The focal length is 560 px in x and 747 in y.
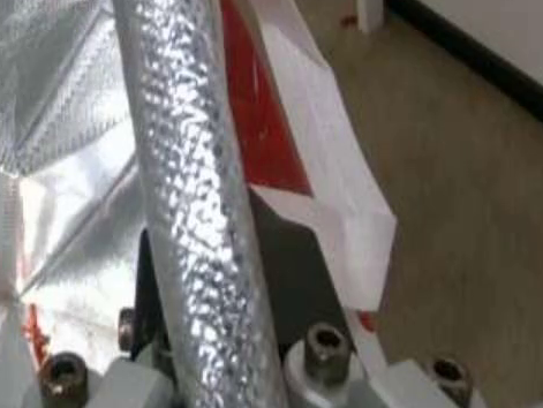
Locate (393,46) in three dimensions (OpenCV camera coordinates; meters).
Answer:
(0.251, -0.250, 1.241)

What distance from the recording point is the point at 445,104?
3.732 ft

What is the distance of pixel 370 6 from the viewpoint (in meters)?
1.254

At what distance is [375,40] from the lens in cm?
125.8

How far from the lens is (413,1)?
4.057ft

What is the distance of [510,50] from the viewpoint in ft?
3.594

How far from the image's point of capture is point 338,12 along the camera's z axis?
1.325m

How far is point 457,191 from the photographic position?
1.034 m

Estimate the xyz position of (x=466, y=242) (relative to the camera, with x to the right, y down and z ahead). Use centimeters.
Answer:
(31.0, 4.7, 98.0)

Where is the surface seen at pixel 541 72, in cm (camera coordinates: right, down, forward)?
(45.9, -17.3, 106.1)

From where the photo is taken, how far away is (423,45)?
1.226 meters

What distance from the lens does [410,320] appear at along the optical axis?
916 mm
